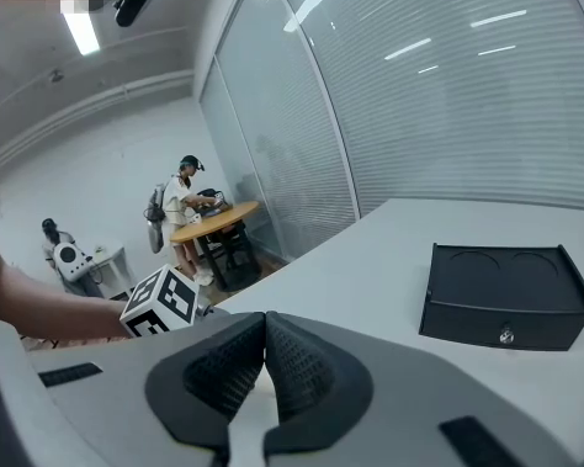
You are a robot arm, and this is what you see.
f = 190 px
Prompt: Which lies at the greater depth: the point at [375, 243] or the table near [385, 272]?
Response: point at [375, 243]

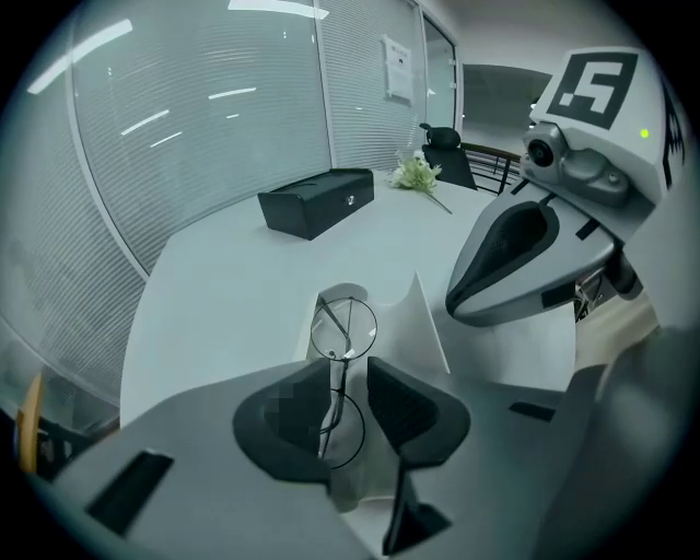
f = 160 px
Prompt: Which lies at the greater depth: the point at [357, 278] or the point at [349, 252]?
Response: point at [349, 252]

